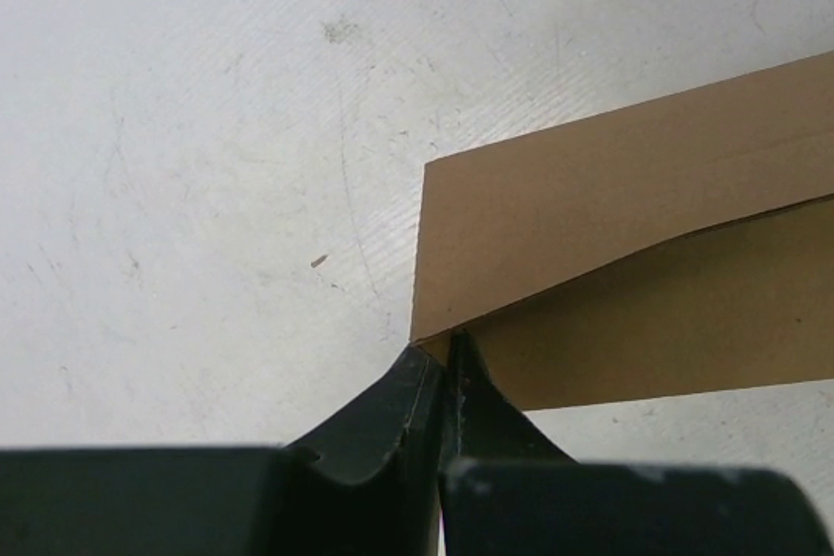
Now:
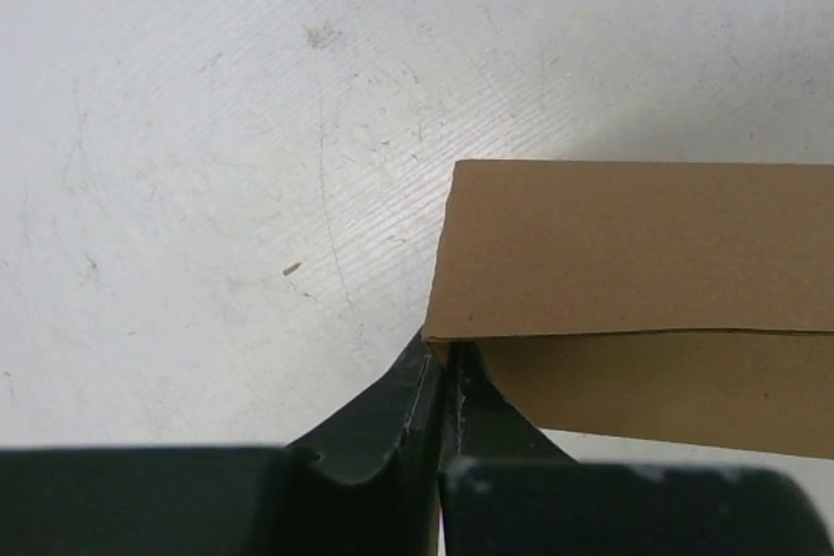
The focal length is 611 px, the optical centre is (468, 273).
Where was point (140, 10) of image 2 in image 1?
[167, 16]
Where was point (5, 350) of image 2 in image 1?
[61, 346]
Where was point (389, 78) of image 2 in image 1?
[405, 67]
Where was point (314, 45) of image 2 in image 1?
[331, 40]
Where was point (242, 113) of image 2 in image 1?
[265, 111]
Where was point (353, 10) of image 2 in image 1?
[367, 1]
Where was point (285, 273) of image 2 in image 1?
[313, 265]
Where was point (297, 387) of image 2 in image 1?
[329, 377]
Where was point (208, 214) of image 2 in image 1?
[238, 210]
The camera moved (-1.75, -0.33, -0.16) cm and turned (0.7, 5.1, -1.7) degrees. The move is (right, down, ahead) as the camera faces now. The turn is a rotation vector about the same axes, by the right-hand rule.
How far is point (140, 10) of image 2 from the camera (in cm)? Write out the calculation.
In image 1: (167, 16)
Lens distortion: small
Corrected for the turn = (167, 16) rotated by (-0.7, -5.1, 1.7) degrees = (106, 2)
Disparity in x = 106 - 140 = -34 px
Pixels from centre = 106 - 468 = -362 px
Depth = (focal length * move right - pixels from centre * move ahead) / disparity = (611 * (-1.75) - (-362) * (-0.16)) / (-34) = (-1069.25 - 57.92) / (-34) = -1127.17 / (-34) = 33.2 cm
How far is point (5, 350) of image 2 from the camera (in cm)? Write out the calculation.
In image 1: (61, 346)
Lens distortion: small
Corrected for the turn = (61, 346) rotated by (-0.7, -5.1, 1.7) degrees = (-26, 345)
Disparity in x = -26 - 5 = -31 px
Pixels from centre = -26 - 468 = -494 px
Depth = (focal length * move right - pixels from centre * move ahead) / disparity = (611 * (-1.75) - (-494) * (-0.16)) / (-31) = (-1069.25 - 79.04) / (-31) = -1148.29 / (-31) = 37.0 cm
